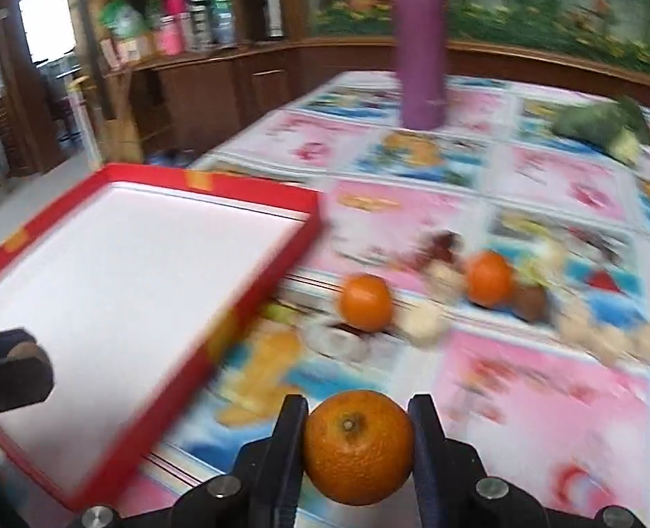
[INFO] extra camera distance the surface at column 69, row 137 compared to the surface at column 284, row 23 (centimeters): 191.7
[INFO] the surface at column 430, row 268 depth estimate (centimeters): 25.8
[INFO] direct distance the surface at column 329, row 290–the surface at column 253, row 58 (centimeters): 142.3
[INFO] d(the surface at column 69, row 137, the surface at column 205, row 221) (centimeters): 397.4
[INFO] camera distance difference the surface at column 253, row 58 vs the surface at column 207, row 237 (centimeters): 110.4
